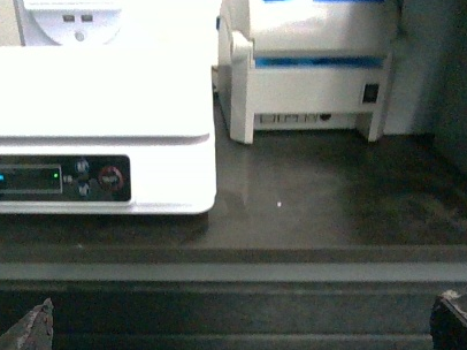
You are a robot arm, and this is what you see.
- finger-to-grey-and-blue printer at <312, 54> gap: 0.433 m
